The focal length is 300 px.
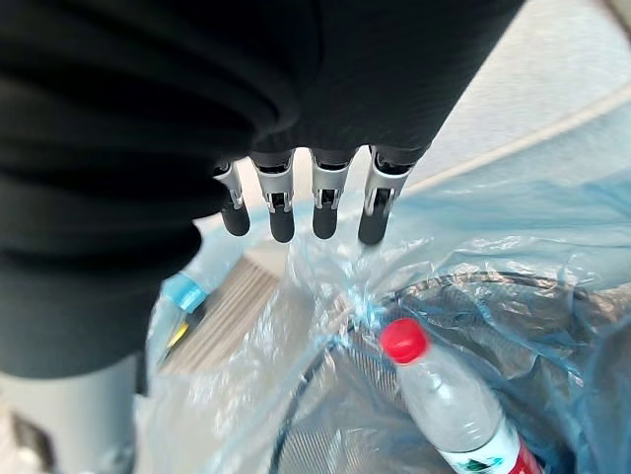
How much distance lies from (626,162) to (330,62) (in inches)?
7.84

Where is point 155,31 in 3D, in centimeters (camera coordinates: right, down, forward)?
(-2.0, -2.9, 3.9)

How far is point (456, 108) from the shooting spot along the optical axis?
166 millimetres

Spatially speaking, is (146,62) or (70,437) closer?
(146,62)

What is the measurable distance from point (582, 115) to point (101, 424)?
23.1cm

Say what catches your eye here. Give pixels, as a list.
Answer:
- bottle (448,400)

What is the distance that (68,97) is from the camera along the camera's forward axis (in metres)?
0.04

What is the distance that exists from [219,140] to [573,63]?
0.18 metres

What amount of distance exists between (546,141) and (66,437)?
0.747 feet

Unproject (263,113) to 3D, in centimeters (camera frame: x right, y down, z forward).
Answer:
(-0.8, -2.7, 5.9)

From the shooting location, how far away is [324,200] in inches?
5.92

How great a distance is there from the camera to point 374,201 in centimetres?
13.4

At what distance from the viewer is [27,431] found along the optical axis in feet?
0.22

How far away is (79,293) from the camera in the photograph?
52mm

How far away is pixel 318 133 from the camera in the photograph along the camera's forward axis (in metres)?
0.07

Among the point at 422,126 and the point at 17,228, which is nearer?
the point at 17,228

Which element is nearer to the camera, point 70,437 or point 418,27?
point 418,27

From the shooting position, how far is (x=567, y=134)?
0.15 meters
